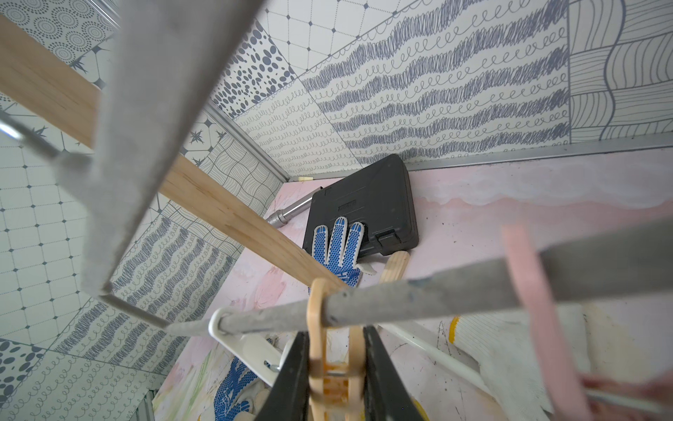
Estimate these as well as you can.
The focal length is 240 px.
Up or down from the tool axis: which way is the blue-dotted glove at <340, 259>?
Go down.

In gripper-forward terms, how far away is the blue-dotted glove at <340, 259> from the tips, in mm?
Looks like 284 millimetres.

